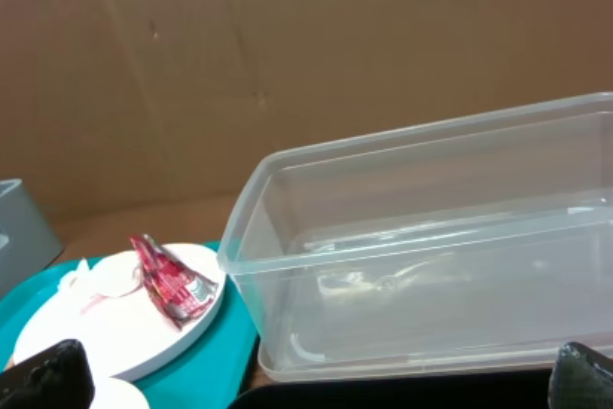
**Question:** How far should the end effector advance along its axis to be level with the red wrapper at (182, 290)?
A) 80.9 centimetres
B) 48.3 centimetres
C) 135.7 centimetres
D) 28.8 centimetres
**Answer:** D)

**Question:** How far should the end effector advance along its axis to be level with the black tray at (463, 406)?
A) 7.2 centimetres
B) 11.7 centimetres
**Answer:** B)

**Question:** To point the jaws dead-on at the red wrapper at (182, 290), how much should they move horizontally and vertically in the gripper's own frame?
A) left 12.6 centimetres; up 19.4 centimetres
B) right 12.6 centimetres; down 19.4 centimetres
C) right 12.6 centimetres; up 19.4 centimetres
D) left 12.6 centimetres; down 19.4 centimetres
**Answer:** D)

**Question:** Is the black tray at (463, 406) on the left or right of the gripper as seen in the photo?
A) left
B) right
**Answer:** B)

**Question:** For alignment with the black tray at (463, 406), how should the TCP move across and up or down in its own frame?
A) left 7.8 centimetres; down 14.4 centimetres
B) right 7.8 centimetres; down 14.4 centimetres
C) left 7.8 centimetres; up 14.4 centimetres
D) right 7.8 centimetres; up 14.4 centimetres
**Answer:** B)

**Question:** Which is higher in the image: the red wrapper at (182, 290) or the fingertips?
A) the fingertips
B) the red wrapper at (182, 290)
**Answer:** B)

